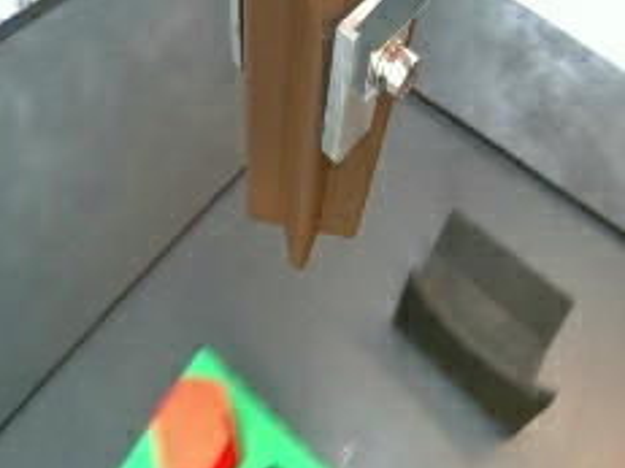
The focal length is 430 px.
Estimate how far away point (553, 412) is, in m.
0.37
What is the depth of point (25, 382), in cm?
37.7
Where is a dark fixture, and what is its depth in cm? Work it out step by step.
Location: (488, 312)
Edge pixels: (413, 271), (540, 368)
Apparent size = √((540 - 413)² + (368 - 271)²) = 160 px
Real size ≈ 14.2 cm
Depth = focal length × real size / apparent size = 430 × 14.2 / 160 = 38.2 cm
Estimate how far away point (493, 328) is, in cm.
39.6
